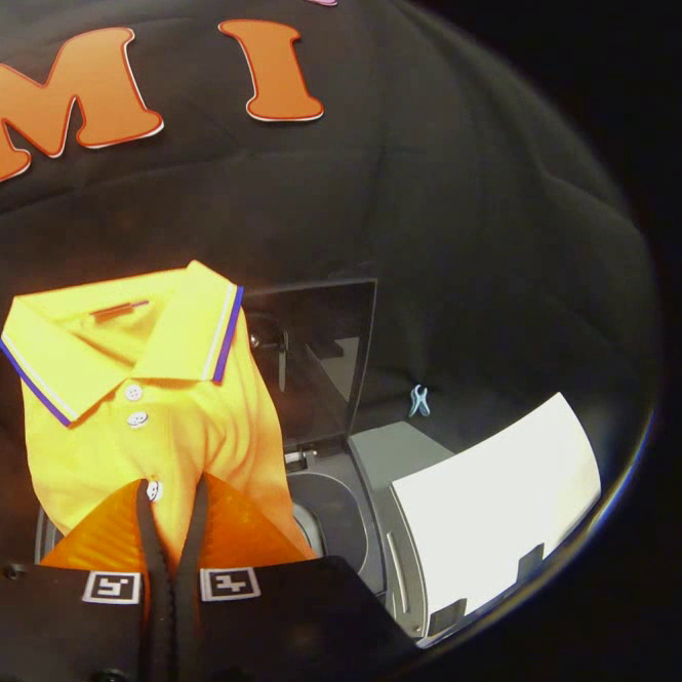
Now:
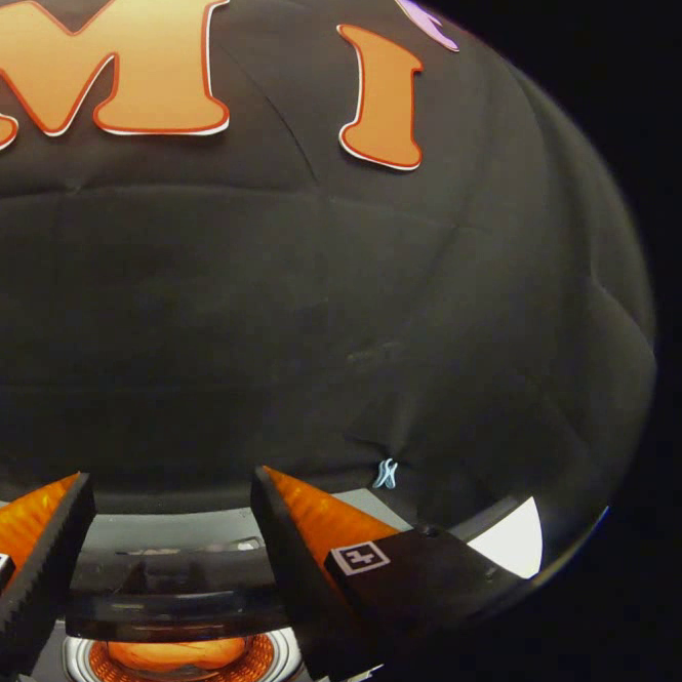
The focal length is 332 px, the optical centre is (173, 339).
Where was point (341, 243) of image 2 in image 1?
[279, 186]
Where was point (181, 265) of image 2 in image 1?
[164, 225]
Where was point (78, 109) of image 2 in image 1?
[65, 136]
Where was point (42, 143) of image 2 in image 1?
[48, 162]
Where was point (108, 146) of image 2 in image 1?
[92, 156]
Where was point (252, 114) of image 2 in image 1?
[177, 112]
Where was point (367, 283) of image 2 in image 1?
[316, 212]
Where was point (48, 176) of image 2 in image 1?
[58, 183]
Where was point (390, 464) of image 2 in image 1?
[419, 390]
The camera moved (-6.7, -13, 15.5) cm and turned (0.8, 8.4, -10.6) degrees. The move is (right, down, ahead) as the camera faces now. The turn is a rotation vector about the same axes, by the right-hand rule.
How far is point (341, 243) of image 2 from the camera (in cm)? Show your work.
Same point in image 1: (279, 186)
Lens distortion: too large to triangulate
Depth ≈ 42.1 cm
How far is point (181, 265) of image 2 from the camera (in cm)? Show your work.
Same point in image 1: (164, 225)
Lens distortion: too large to triangulate
Depth ≈ 42.6 cm
